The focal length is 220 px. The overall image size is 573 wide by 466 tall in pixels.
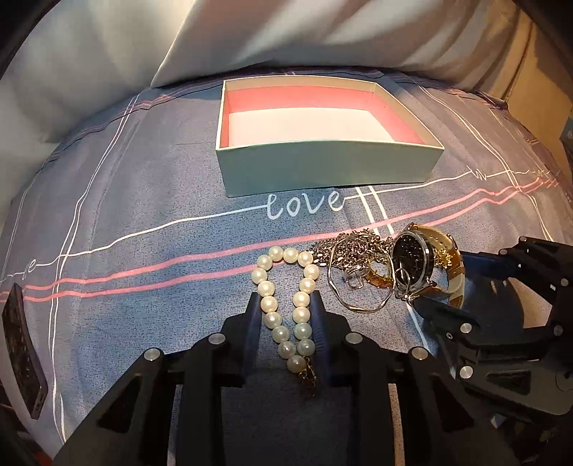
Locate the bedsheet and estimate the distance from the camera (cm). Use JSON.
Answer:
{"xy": [143, 215], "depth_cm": 16.1}

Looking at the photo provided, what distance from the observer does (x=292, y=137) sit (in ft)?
0.705

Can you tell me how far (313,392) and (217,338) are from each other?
63 mm

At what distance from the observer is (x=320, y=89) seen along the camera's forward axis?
9.00 inches

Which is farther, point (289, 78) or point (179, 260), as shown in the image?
point (289, 78)

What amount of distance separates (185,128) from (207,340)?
0.252m

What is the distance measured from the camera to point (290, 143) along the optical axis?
136 mm

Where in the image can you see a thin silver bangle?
(354,286)

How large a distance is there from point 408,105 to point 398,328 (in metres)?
0.348

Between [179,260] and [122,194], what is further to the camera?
[122,194]

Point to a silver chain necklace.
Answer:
[357, 243]

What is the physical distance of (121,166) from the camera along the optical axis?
202mm

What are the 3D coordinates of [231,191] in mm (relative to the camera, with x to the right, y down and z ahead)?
(-43, -38, 165)

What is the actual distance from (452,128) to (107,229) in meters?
0.487

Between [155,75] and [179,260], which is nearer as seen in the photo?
[179,260]

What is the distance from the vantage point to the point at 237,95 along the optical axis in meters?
0.217

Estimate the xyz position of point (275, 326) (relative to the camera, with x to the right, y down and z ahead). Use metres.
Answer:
(-0.006, 0.047, 0.116)

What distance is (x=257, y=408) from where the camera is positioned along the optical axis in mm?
92

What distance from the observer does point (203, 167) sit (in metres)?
0.187

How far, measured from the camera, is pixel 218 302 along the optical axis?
0.126 meters

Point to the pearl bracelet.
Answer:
(286,305)
